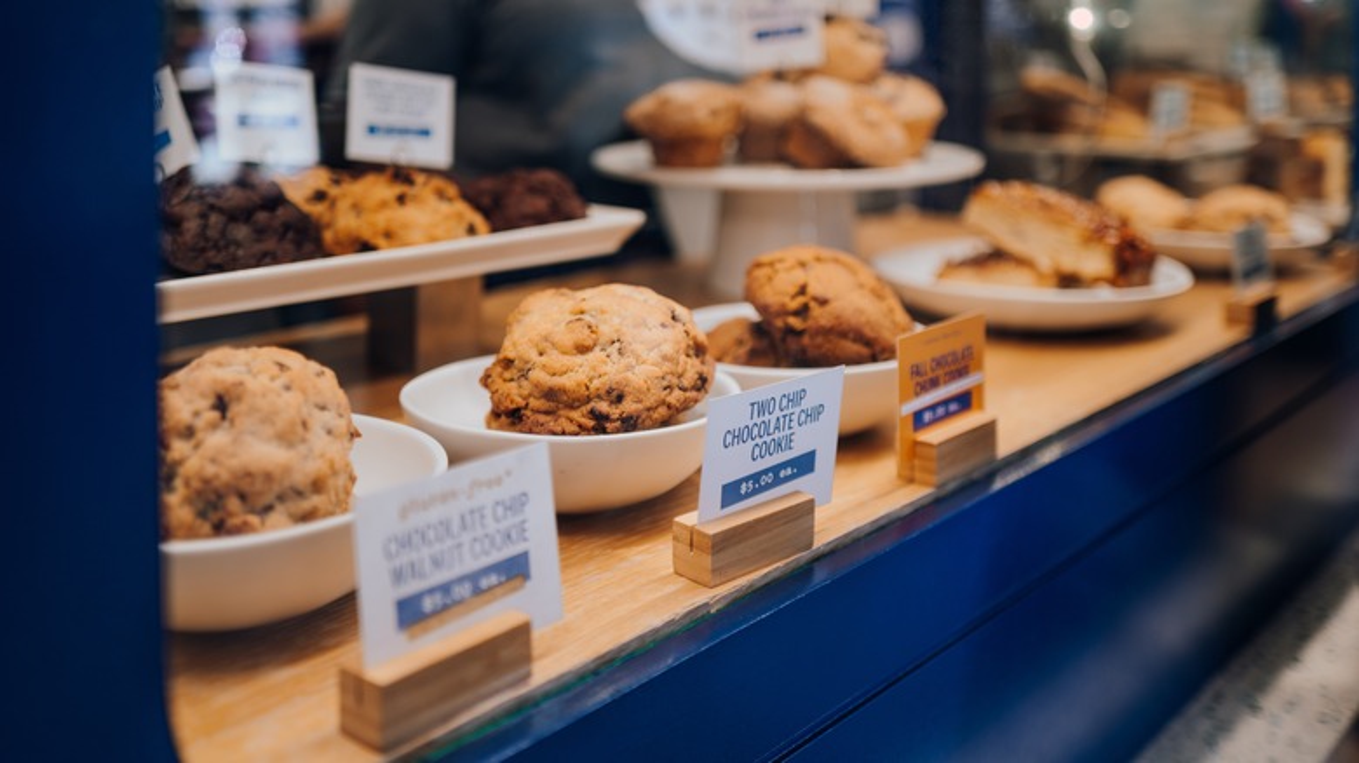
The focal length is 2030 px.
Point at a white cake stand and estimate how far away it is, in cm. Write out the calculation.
Position in the image: (769, 201)
Opposite edges: (598, 169), (978, 173)
Span in the image = sqrt((978 - 598)^2 + (173 - 169)^2) = 380 px
Real span: about 27.4 cm
Distance from the camera = focal length * real span / span in the image = 2030 * 27.4 / 380 = 146.4 cm
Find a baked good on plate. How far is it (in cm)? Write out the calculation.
Position in the image: (596, 363)
Opposite edges: (481, 377), (706, 349)
Span in the image = sqrt((706 - 481)^2 + (377 - 349)^2) = 227 px
Real span: about 11.2 cm
Distance from the camera = focal length * real span / span in the image = 2030 * 11.2 / 227 = 100.2 cm
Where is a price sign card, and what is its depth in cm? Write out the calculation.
Position in the image: (457, 553)
Opposite edges: (359, 614), (551, 493)
Span in the image = sqrt((551 - 359)^2 + (614 - 493)^2) = 227 px
Real span: about 9.3 cm
Distance from the camera = focal length * real span / span in the image = 2030 * 9.3 / 227 = 83.2 cm
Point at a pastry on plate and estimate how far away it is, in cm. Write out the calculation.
Position in the image: (253, 443)
Opposite edges: (161, 486), (347, 399)
Span in the image = sqrt((347 - 161)^2 + (486 - 399)^2) = 205 px
Real span: about 8.7 cm
Distance from the camera = focal length * real span / span in the image = 2030 * 8.7 / 205 = 86.2 cm
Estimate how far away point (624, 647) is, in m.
0.908
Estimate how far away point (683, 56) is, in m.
1.522
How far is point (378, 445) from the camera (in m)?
0.970
